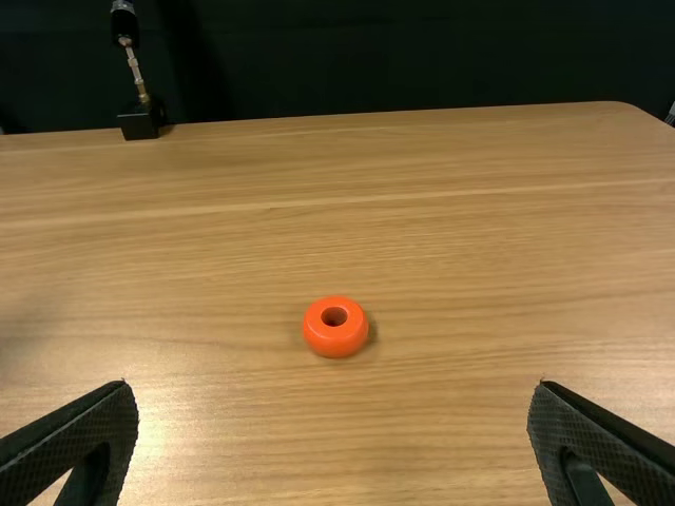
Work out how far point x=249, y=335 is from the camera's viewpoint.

11.2 inches.

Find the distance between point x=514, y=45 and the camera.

25.2 inches.

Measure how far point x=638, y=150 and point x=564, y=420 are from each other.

20.9 inches.

